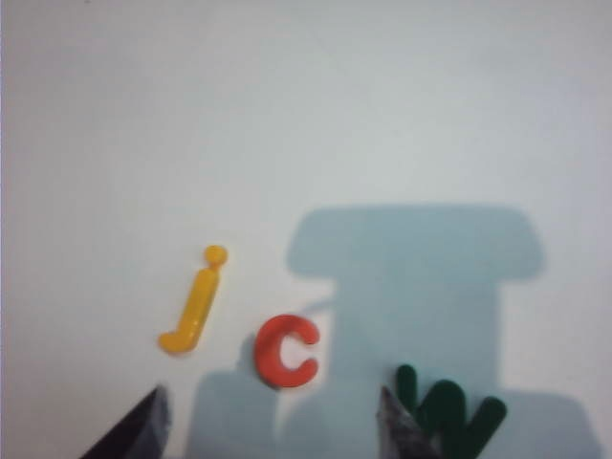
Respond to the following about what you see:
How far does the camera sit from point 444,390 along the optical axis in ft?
0.42

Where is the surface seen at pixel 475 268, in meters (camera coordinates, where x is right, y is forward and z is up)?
(0.053, 0.141, -0.013)

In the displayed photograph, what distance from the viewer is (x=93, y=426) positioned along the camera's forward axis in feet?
0.52

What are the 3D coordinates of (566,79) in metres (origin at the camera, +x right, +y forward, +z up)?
(0.087, 0.148, 0.050)

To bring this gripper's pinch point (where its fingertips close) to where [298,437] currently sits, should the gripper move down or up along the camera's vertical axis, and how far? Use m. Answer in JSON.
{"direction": "down", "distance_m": 0.030}

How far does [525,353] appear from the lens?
0.13 m

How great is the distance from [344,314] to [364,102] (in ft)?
0.26

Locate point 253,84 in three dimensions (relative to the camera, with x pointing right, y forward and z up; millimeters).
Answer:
(-23, 176, 58)

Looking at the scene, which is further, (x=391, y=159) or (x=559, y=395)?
(x=391, y=159)

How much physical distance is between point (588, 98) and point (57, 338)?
0.690 feet

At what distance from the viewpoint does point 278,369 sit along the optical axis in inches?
5.66

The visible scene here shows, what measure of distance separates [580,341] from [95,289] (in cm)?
17.0

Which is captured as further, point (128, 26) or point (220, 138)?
point (128, 26)

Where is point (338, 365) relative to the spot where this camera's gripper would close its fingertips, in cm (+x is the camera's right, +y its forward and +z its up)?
(1.8, 4.8, -0.8)

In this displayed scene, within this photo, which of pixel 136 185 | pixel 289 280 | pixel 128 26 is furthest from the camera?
pixel 128 26

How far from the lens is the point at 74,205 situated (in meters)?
0.18

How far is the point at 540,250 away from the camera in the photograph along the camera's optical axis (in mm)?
138

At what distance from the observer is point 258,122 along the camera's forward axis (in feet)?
0.56

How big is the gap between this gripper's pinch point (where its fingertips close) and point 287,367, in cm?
5.2

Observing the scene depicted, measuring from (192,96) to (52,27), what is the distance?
9.1 centimetres

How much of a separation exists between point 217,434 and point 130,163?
111 millimetres

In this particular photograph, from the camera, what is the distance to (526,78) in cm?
15.1

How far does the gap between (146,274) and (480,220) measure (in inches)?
4.84

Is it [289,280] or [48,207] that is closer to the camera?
[289,280]

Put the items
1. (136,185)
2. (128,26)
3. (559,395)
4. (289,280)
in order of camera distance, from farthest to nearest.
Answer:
(128,26) → (136,185) → (289,280) → (559,395)

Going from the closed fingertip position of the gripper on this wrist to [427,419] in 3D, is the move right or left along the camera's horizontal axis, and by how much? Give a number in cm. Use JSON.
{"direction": "right", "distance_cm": 4.3}

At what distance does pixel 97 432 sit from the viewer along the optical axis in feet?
0.52
